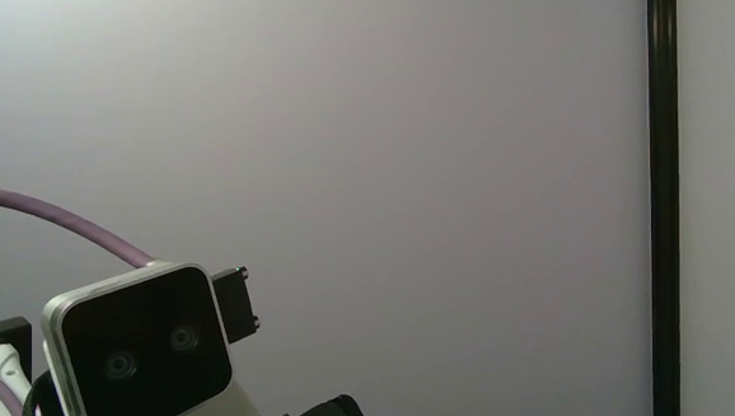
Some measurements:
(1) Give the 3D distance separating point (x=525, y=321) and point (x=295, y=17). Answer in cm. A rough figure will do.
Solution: 51cm.
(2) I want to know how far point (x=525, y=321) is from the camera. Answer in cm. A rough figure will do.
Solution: 77cm.
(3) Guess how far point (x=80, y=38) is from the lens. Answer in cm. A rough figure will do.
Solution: 59cm.
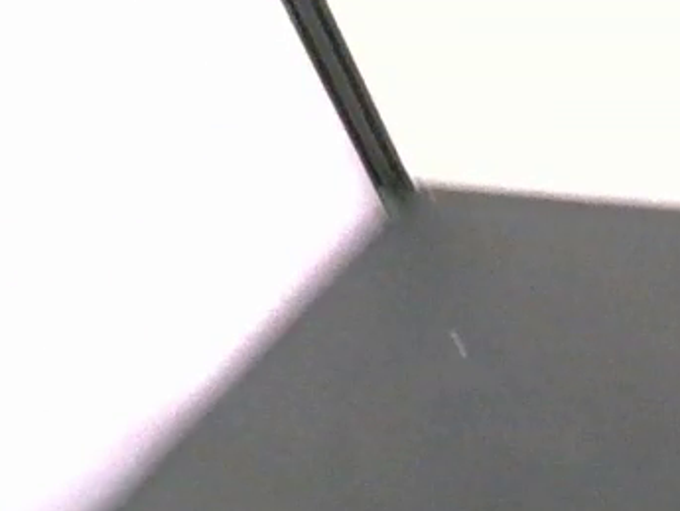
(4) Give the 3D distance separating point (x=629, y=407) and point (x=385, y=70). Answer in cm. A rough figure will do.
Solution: 43cm.
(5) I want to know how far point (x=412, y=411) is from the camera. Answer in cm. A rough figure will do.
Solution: 63cm.
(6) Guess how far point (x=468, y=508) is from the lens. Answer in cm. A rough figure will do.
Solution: 53cm.
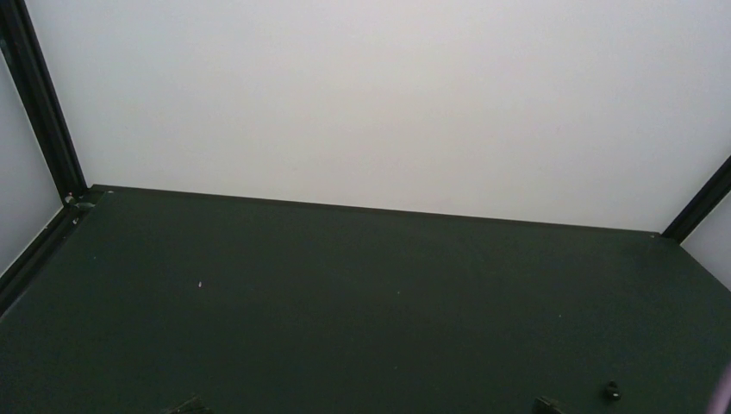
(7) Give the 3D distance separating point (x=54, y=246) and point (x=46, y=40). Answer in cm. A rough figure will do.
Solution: 27cm.
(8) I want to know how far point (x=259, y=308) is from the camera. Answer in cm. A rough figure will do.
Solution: 47cm.
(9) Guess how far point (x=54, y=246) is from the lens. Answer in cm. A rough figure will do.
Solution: 51cm.
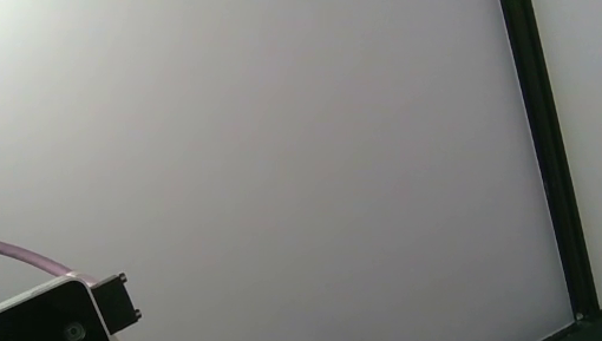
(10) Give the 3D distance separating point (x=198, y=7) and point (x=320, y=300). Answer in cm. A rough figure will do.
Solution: 44cm.
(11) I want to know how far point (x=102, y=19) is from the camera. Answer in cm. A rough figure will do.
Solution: 62cm.
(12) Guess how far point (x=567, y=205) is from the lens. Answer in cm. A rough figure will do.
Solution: 86cm.
